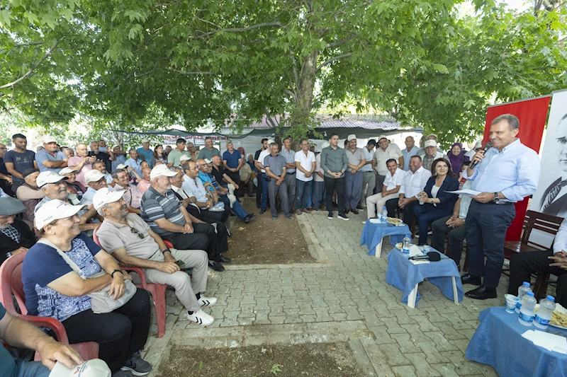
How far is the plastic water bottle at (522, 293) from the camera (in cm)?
260.2
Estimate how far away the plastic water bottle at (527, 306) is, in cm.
225.2
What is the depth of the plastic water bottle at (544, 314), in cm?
216.2
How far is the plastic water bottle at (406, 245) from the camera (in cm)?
385.0
